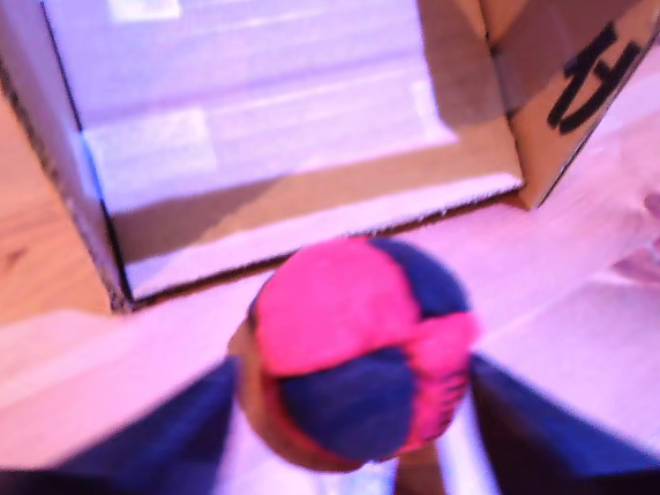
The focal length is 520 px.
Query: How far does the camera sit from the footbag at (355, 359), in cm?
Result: 10.5
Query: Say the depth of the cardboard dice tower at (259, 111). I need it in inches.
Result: 6.1
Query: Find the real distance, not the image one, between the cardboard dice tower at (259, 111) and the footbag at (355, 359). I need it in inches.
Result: 3.3
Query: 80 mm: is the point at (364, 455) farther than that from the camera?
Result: Yep.
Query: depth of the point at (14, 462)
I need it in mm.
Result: 131
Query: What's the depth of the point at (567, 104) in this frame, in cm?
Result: 15.3
